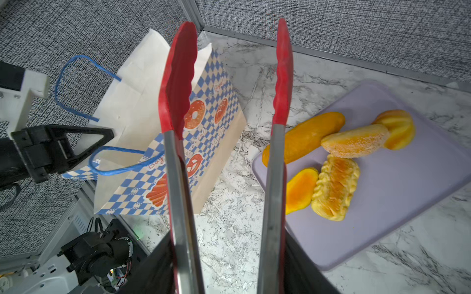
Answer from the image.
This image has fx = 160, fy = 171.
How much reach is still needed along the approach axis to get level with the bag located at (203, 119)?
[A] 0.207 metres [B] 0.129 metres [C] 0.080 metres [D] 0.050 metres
[A]
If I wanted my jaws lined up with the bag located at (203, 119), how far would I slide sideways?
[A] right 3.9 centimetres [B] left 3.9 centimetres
[B]
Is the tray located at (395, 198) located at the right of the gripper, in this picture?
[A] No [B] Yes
[B]
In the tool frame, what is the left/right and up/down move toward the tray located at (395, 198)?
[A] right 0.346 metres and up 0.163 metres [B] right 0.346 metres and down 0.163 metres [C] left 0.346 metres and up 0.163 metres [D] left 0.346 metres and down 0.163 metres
[B]
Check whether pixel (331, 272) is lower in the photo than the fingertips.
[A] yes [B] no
[A]
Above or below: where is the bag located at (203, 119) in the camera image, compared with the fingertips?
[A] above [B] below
[A]
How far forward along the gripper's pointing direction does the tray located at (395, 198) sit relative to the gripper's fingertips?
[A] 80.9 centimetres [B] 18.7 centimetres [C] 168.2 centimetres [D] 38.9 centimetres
[B]
